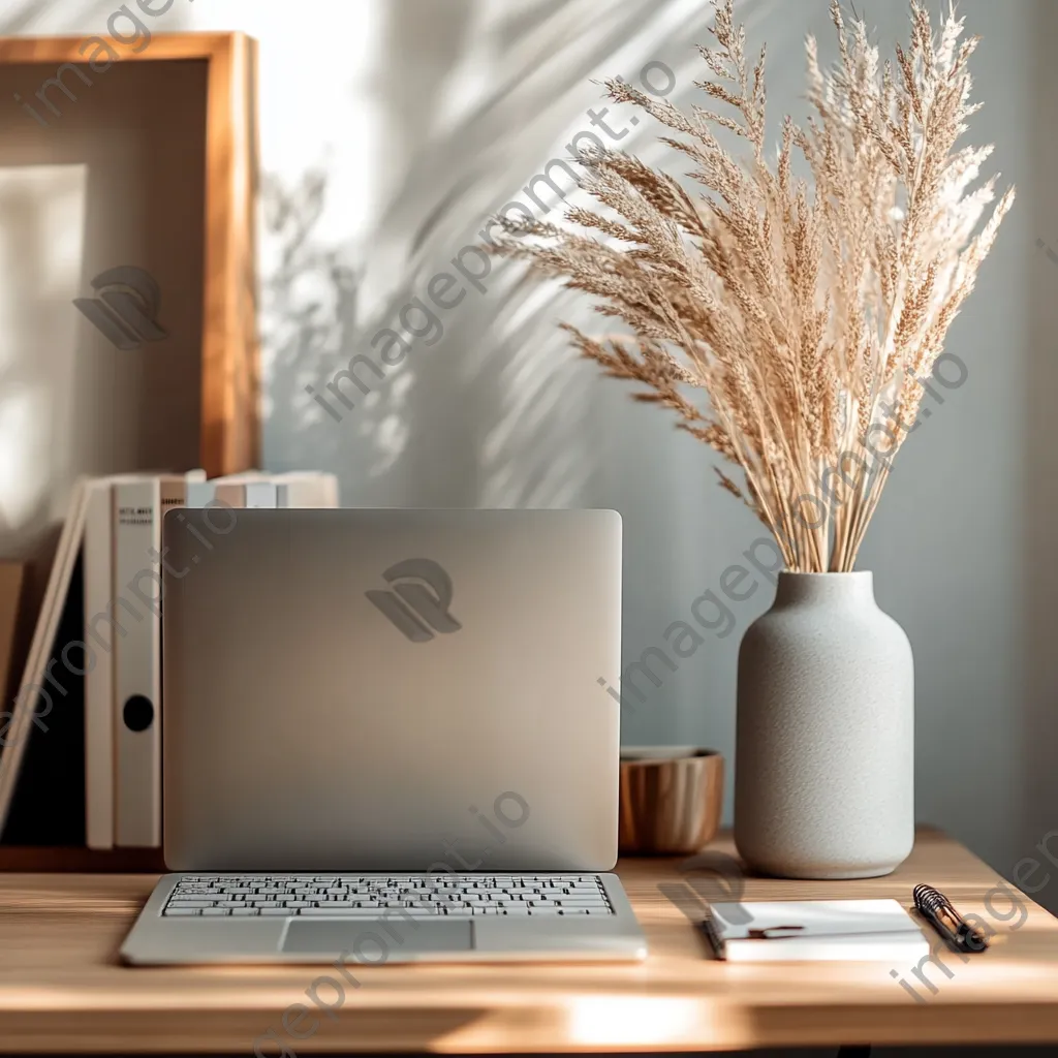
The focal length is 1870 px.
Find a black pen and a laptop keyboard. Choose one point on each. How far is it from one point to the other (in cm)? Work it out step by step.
Black pen: at (946, 920), depth ≈ 118.0 cm
Laptop keyboard: at (387, 896), depth ≈ 119.6 cm
Gap across the image ≈ 35.5 cm
Depth gap = 119.6 − 118.0 = 1.6 cm
Distance = √(gap across the image² + depth gap²) = √(35.5² + 1.6²) = 35.5 cm
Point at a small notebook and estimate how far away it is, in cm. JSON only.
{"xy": [814, 932], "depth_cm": 113.3}
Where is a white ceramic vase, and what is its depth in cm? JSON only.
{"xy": [826, 734], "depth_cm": 129.1}
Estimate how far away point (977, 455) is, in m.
1.531
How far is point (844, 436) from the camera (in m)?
1.310
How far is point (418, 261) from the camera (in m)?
1.541
